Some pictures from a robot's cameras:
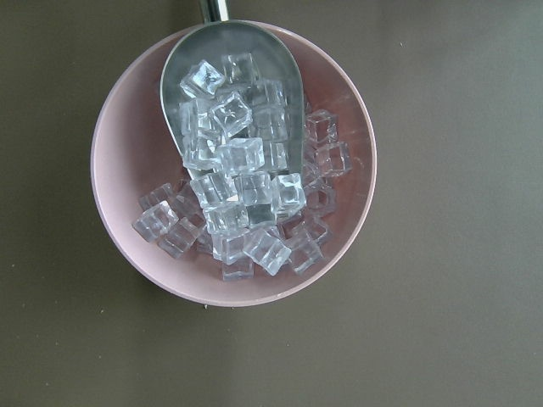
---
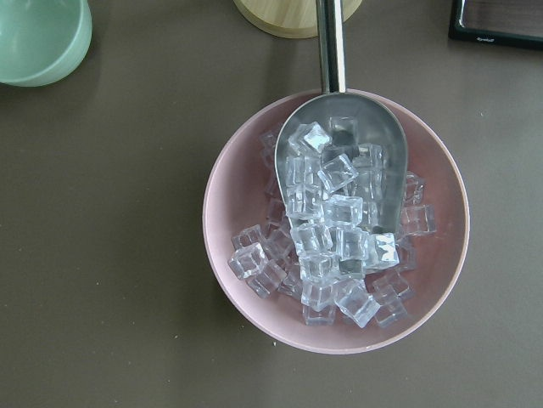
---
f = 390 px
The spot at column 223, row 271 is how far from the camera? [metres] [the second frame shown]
Around 0.304 meters.

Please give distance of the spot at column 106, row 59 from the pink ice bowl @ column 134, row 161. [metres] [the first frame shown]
Roughly 0.129 meters.

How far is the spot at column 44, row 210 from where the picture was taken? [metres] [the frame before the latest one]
The spot at column 44, row 210 sits about 0.373 meters away.

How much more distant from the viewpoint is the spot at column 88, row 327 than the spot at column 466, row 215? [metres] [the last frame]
0.109 meters behind.

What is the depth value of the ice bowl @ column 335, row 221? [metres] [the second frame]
About 0.294 meters from the camera.

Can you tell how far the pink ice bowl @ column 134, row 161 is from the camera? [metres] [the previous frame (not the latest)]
0.314 meters from the camera.

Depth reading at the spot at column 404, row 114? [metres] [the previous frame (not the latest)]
The spot at column 404, row 114 sits about 0.361 meters away.

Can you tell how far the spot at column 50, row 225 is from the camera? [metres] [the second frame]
About 0.408 meters.

